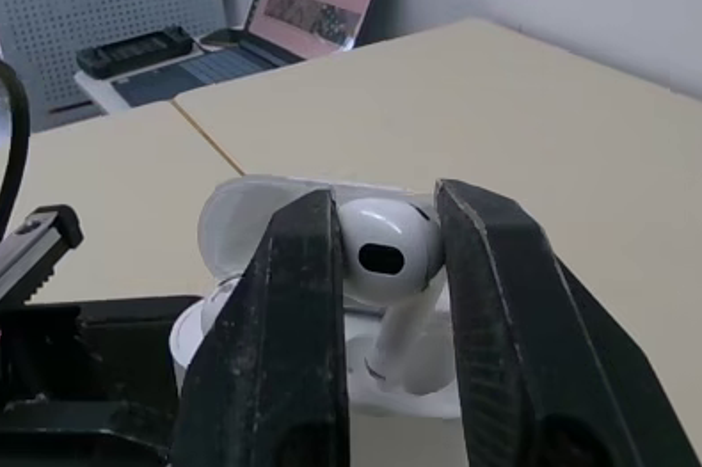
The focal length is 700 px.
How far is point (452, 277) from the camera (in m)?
0.084
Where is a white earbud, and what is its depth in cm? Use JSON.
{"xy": [393, 244], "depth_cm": 9.5}
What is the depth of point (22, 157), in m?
0.181
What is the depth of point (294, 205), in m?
0.086
